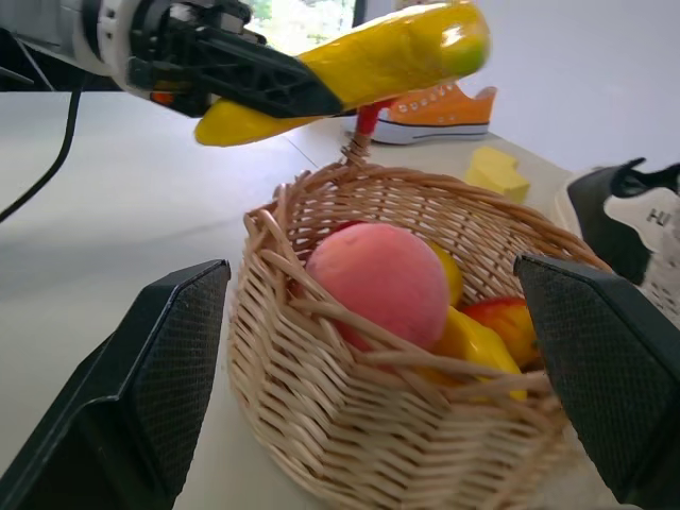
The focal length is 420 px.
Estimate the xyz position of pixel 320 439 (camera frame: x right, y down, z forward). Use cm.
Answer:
(-0.5, 7.5, 16.9)

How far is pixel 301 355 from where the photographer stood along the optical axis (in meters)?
0.16

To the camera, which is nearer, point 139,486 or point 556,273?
point 139,486

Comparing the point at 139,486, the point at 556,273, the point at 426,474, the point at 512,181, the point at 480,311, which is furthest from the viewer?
the point at 512,181

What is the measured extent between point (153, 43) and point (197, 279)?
0.16 metres

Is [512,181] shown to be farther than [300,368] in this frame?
Yes

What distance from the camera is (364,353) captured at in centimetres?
14.4

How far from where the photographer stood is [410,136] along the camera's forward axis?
25.39 inches

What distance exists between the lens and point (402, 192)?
0.29 m

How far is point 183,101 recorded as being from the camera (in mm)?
209

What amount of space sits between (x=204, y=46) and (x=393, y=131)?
0.47 metres

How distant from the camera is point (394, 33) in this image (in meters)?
0.18

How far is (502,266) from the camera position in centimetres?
28.5

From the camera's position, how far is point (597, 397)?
0.07 metres

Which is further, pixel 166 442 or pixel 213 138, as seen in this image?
pixel 213 138

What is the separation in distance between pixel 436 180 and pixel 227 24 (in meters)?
0.16

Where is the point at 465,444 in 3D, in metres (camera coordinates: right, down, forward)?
(0.048, 0.068, 0.150)

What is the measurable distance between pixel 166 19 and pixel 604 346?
21.1cm

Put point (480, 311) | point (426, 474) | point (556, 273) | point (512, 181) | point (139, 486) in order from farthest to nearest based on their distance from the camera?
point (512, 181) > point (480, 311) > point (426, 474) > point (556, 273) > point (139, 486)

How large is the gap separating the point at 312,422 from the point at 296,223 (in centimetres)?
12.7

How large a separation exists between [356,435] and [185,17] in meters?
0.20

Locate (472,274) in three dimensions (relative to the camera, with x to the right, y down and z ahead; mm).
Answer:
(99, 14, 299)

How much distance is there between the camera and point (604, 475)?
0.231ft
